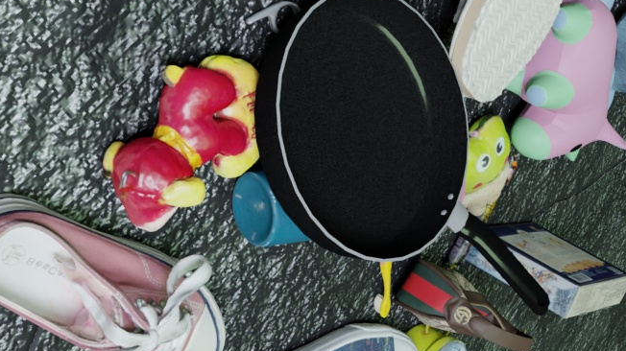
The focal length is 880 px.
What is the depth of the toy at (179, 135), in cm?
59.6
